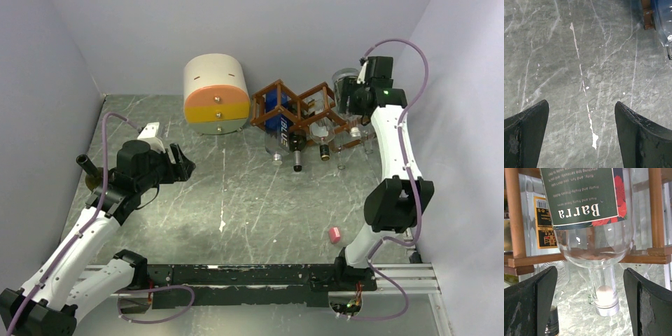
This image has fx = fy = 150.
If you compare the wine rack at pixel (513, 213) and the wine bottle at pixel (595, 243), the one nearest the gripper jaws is the wine bottle.
